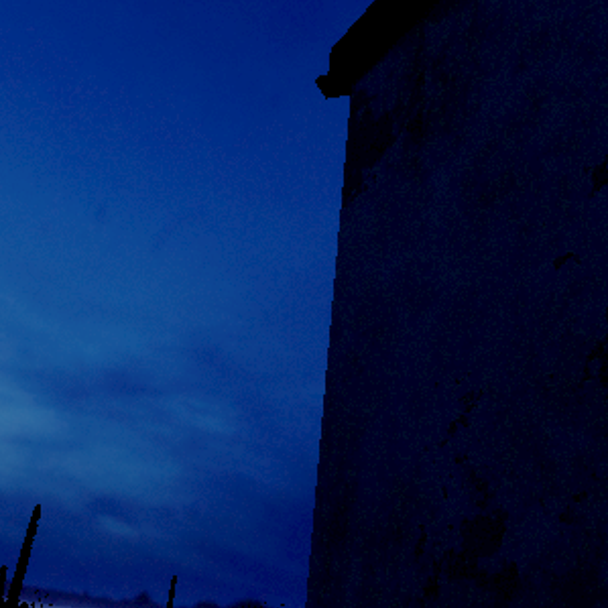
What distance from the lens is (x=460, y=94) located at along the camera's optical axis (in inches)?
91.4

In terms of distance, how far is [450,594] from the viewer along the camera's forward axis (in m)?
1.57

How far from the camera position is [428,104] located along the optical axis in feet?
8.15

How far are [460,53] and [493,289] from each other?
3.44 feet

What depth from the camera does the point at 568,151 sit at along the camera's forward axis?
5.85ft

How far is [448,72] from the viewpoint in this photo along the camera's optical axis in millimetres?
2443

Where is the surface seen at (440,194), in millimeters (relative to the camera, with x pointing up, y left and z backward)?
(365, -465, -2211)

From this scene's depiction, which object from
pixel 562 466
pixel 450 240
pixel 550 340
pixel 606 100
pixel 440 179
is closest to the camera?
pixel 562 466

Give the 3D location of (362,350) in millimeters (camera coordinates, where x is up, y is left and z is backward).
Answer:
(-167, -213, -2267)

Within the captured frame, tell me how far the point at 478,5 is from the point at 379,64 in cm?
61

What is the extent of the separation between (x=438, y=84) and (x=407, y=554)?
1.68 metres

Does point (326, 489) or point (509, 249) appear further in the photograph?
point (326, 489)

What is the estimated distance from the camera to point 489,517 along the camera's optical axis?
1562mm

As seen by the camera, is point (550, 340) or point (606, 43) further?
point (606, 43)

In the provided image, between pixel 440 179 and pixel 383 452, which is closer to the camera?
pixel 383 452

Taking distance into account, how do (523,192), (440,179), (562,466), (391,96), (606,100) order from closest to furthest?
(562,466), (606,100), (523,192), (440,179), (391,96)

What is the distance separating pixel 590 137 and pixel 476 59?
0.73 metres

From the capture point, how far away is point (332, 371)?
2.39 meters

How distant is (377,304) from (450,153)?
0.57 m

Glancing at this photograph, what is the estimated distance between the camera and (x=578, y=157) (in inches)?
68.6

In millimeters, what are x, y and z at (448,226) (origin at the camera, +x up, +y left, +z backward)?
(244, -471, -2109)

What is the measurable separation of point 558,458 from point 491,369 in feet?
1.08

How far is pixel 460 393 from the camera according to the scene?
1794 mm
